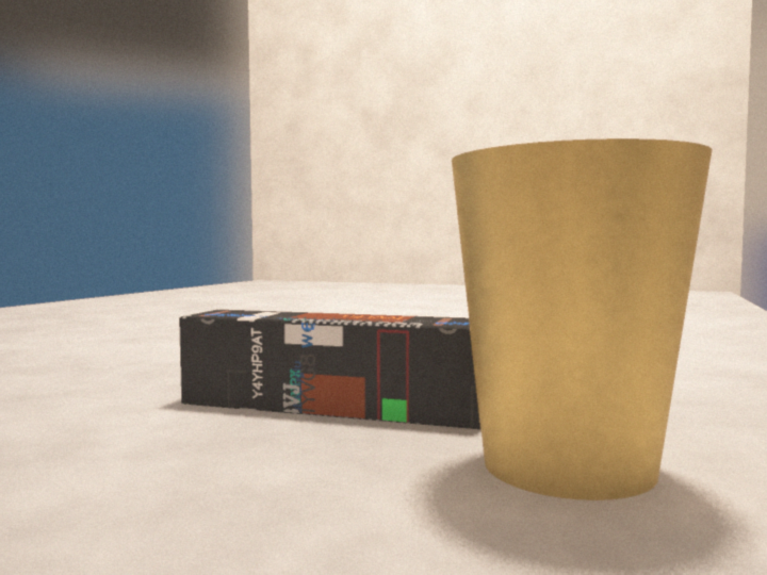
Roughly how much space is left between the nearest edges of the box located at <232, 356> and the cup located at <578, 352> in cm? 1.5
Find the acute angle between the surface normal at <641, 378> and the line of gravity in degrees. 83
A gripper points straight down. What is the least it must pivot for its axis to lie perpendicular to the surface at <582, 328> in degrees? 83
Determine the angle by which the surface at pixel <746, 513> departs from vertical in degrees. 90
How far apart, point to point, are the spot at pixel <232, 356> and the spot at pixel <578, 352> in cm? 16.9
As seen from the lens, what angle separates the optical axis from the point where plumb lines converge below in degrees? 86
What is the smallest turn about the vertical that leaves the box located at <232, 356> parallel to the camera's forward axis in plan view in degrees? 73
